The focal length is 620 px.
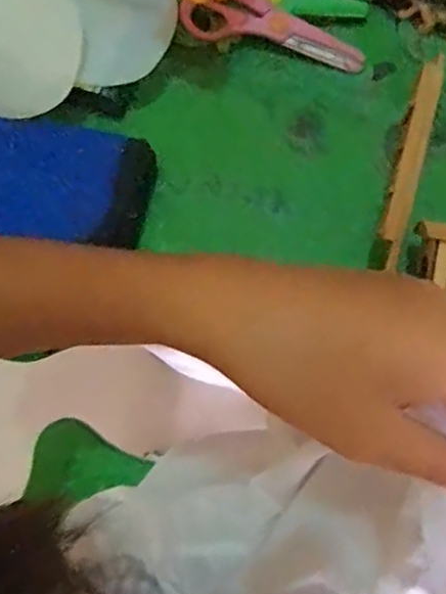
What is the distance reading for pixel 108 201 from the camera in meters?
0.387

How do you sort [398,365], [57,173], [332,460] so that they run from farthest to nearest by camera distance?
[332,460], [57,173], [398,365]

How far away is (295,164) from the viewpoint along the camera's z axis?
394mm

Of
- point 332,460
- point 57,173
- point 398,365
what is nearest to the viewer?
point 398,365

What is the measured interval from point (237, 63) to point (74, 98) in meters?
0.108

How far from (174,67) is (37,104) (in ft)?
0.289

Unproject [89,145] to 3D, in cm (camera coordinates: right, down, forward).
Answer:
(-8.0, -9.4, 38.9)

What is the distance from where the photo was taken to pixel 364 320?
200 mm

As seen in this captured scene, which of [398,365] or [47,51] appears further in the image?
[47,51]

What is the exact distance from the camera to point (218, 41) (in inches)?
15.99

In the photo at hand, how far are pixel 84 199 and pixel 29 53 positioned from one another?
0.317 ft

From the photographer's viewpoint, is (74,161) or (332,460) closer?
(74,161)

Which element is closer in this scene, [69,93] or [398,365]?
[398,365]

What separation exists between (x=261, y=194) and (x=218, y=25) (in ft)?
0.389

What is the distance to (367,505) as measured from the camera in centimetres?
40.5

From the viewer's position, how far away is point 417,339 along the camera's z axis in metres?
0.189

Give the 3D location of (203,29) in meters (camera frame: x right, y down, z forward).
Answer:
(-0.012, -0.178, 0.405)

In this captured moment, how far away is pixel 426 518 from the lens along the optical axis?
23.0 centimetres

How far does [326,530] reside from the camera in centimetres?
41.6

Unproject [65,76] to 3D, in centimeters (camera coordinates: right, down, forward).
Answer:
(-9.4, -13.5, 38.4)

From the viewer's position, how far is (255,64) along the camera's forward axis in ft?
1.339

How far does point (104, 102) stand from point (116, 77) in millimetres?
17

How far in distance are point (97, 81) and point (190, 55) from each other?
0.064m
